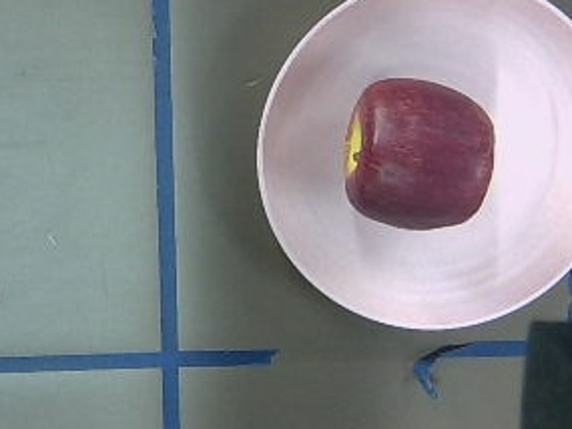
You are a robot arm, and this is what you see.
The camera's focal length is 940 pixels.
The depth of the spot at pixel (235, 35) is 51 centimeters.
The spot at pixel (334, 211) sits 53 centimeters from the camera.
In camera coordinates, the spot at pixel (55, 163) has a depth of 51 centimeters.
